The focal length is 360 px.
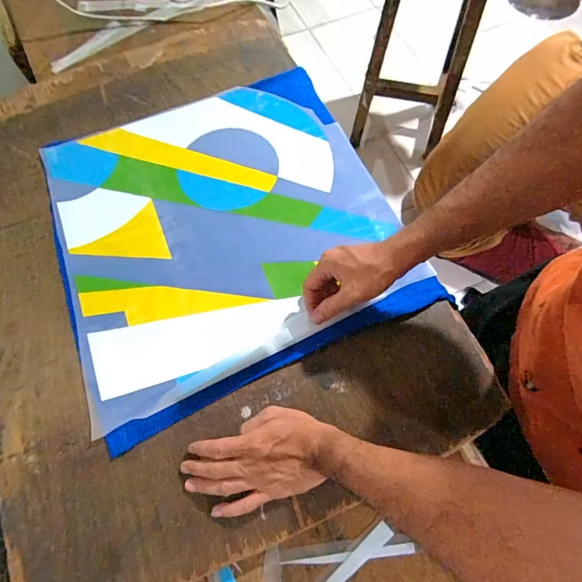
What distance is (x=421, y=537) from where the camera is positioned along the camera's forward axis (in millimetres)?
263

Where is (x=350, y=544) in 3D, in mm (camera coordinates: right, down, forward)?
(70, 301, 411)

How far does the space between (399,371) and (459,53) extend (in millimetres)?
1314

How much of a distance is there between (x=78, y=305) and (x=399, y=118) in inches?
66.00

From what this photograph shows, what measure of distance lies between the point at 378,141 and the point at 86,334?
5.069 ft

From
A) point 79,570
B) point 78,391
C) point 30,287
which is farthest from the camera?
point 30,287

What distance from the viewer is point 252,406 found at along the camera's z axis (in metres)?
0.45

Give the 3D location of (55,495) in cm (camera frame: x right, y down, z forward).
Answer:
(-27.7, 24.2, 41.1)

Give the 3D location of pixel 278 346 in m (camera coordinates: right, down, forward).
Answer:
(-0.015, 0.071, 0.449)

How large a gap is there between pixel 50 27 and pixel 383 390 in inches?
36.26

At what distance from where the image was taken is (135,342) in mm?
488

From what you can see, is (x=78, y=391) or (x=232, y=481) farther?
(x=78, y=391)

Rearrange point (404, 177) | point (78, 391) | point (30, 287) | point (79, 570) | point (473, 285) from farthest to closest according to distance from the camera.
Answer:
point (404, 177) → point (473, 285) → point (30, 287) → point (78, 391) → point (79, 570)

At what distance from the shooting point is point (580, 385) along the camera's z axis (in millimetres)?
306

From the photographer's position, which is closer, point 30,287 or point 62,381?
point 62,381

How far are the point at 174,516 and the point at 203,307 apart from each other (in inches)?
10.09

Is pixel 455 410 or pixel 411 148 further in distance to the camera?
pixel 411 148

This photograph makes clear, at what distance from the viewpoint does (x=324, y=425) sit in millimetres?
396

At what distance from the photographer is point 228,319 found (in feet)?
1.62

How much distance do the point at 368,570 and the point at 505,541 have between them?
0.26 metres

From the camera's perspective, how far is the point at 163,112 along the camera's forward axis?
648 mm

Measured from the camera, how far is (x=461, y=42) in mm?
1268

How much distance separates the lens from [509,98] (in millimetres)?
1107
